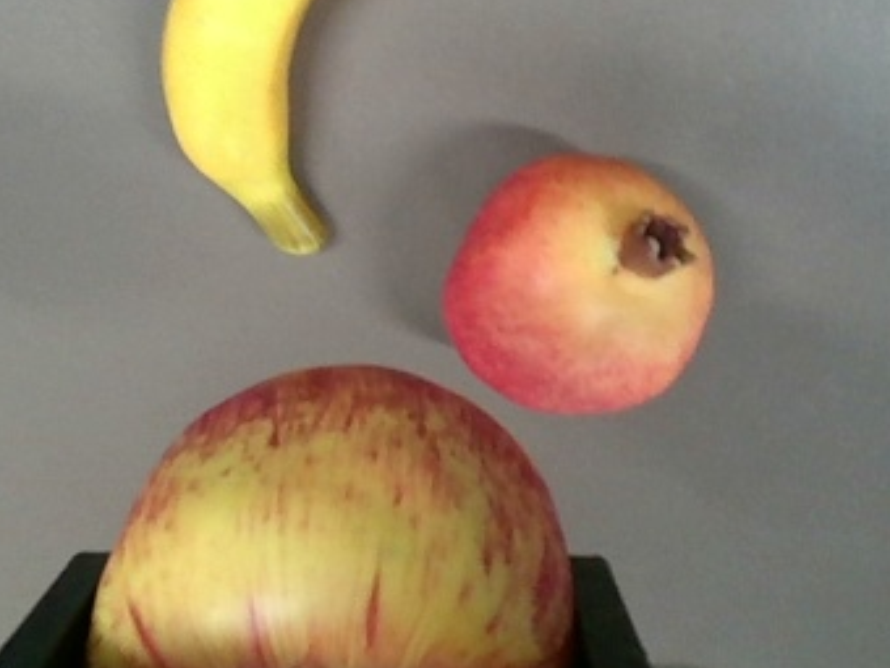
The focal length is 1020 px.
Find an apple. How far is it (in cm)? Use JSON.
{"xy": [331, 622], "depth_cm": 11.6}
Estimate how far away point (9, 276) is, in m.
0.360
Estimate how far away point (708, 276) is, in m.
0.289
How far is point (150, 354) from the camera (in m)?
0.366
